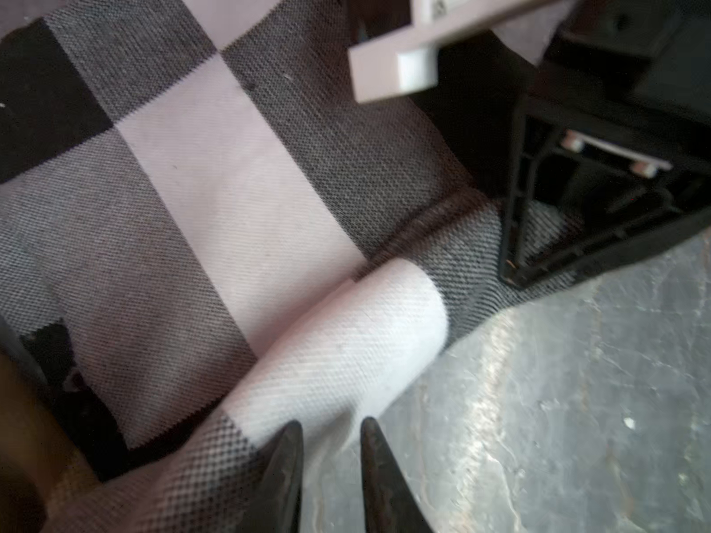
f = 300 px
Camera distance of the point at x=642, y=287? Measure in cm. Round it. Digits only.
18

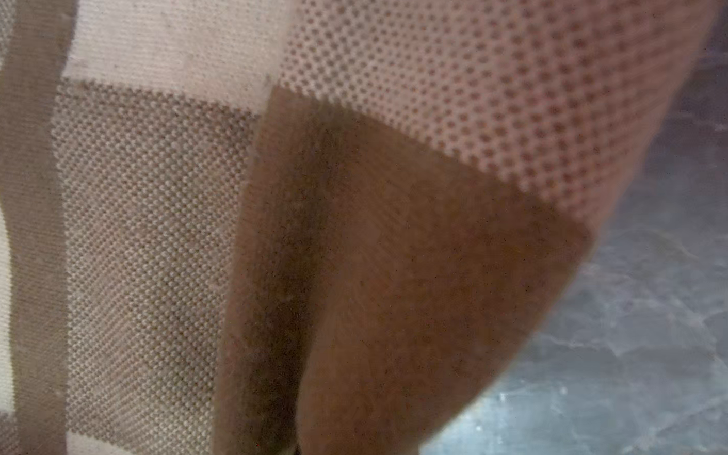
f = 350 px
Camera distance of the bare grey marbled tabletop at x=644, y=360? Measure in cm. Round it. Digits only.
11

